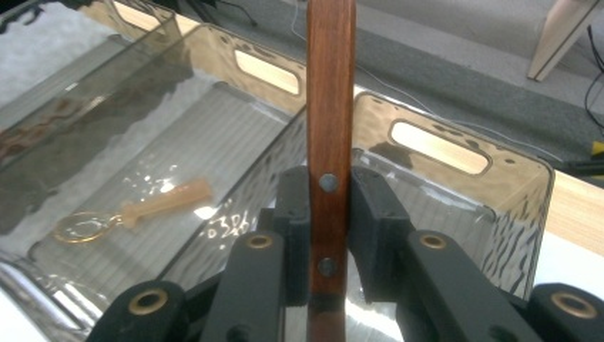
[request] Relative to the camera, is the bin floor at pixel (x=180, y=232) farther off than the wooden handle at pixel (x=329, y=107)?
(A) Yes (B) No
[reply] A
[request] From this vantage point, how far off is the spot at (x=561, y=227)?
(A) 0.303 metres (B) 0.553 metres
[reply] A
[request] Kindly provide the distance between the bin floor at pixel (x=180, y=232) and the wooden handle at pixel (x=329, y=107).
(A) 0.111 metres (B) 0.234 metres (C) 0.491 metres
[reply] B
